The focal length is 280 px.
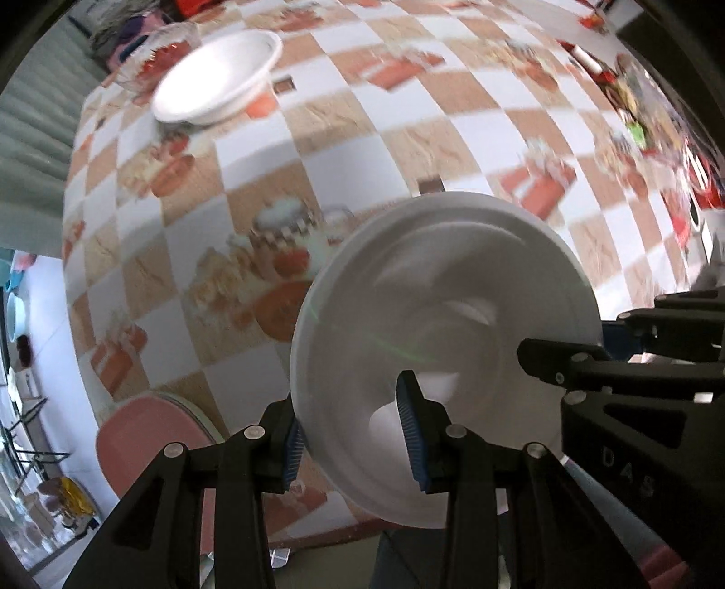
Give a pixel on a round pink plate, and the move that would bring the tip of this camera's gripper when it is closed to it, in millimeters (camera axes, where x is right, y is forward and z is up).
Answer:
(150, 439), offset (-176, 36, -75)

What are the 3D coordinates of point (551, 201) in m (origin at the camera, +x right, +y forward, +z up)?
(0.163, 0.183, 0.091)

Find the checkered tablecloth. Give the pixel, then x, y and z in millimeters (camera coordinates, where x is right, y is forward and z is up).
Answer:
(344, 150), at (-12, 190, 122)

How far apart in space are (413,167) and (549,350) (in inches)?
6.14

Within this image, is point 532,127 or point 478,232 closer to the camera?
point 478,232

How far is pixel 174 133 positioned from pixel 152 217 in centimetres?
9.4

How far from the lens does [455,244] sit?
12.6cm

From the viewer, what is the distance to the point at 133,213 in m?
0.19

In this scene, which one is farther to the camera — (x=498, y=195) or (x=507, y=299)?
(x=498, y=195)

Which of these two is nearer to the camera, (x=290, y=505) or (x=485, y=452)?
(x=485, y=452)

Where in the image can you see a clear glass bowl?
(158, 49)

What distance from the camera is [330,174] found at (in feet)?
0.62

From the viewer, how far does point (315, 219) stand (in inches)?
7.46

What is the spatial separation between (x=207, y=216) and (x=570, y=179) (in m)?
0.32

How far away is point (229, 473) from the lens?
5.8cm

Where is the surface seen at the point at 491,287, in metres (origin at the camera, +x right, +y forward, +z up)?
(0.069, 0.134, 0.011)

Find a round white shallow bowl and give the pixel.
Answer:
(453, 326)

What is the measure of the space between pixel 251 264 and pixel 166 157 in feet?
0.52

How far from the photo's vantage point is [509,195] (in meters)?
0.19

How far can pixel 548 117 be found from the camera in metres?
0.19

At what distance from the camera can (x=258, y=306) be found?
7.43 inches
